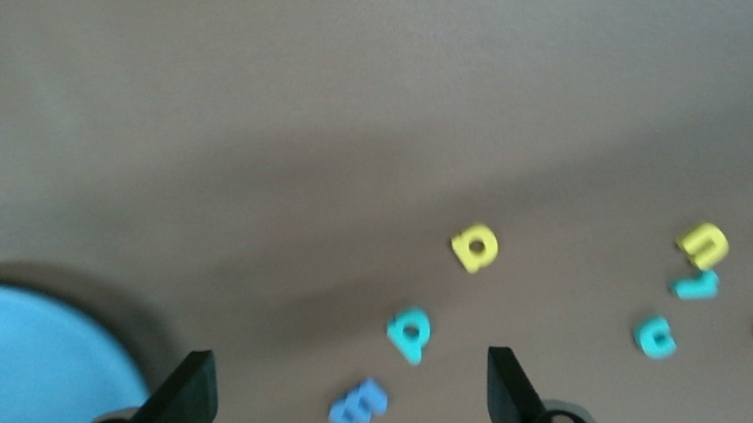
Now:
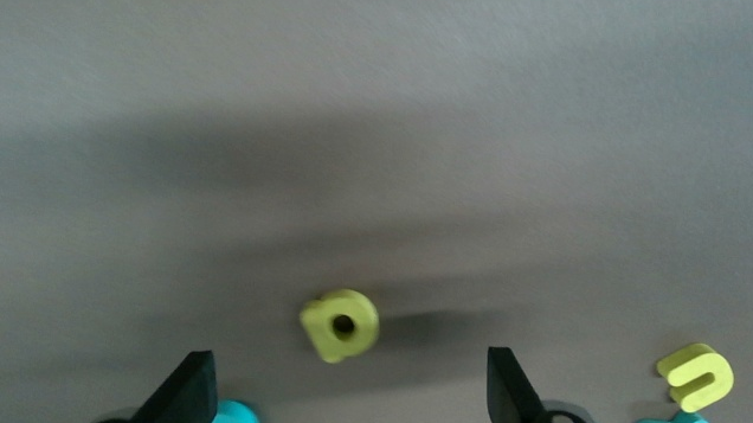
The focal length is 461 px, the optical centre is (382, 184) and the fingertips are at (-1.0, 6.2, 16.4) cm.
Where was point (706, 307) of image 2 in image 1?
[700, 197]
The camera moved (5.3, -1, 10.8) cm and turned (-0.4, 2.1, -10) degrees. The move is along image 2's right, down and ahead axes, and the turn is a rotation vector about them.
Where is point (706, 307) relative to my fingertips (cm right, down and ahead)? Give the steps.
Match in image 1: (700, 197)
Lens distortion: small
Corrected for the turn = (700, 197) rotated by (0.4, -2.1, 10) degrees = (669, 246)
Disparity in y = 246 - 307 = -61 px
Pixels from centre = 246 - 184 = 62 px
Depth = (focal length * move down - pixels from centre * move ahead) / disparity = (461 * (-1) - 62 * 10.8) / (-61) = (-461 - 669.6) / (-61) = -1130.6 / (-61) = 18.5 cm
Right of the camera ~ 13.2 cm
Down from the camera ~ 5.0 cm
Offset = (right, down, depth) - fingertips = (13.2, 5.0, 18.5) - (-1.0, 6.2, 16.4) = (14.2, -1.2, 2.1) cm
Would closing now pinch that exact spot? no
